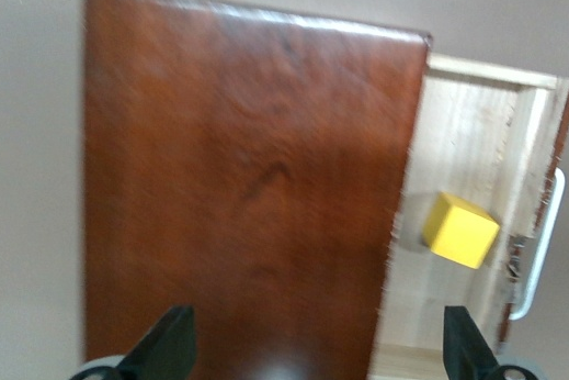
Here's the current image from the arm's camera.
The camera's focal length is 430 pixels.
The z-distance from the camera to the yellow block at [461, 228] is 39.1 cm.
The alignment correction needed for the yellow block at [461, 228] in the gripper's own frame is 11.5 cm to the right and 2.1 cm down.
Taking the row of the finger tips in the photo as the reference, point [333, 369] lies below it.
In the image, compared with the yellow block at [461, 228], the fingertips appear lower.
